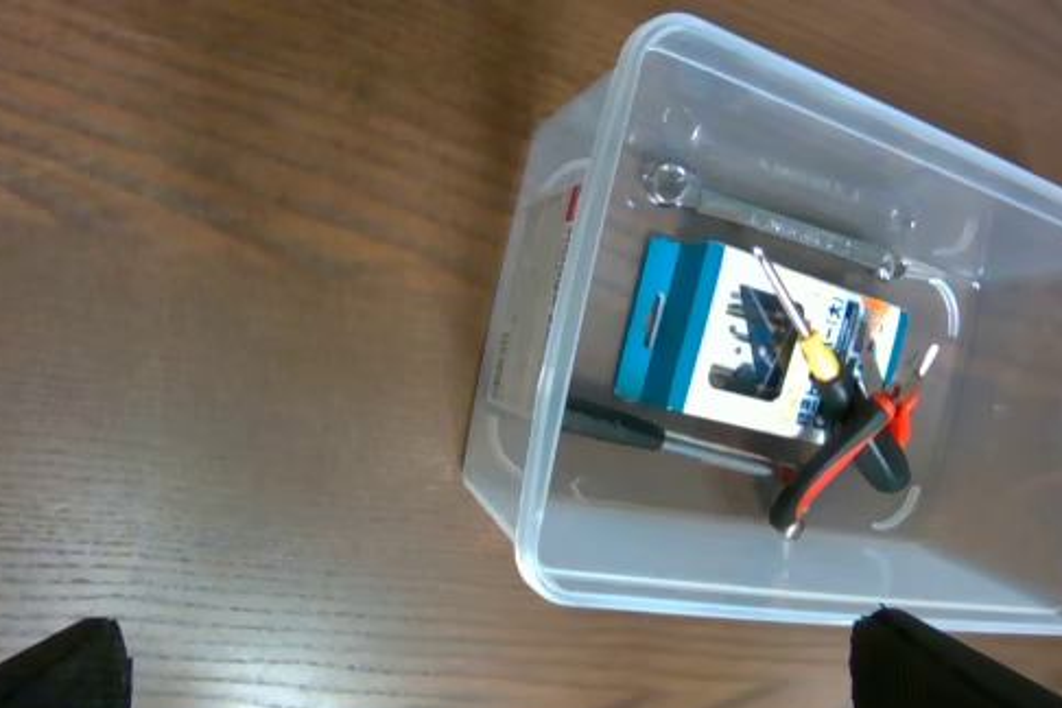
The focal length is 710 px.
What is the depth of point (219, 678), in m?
0.28
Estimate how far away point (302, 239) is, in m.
0.27
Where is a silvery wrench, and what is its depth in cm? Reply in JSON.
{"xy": [676, 189], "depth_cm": 33.0}
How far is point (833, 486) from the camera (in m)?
0.39
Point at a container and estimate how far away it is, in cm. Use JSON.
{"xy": [1049, 293], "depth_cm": 37.1}
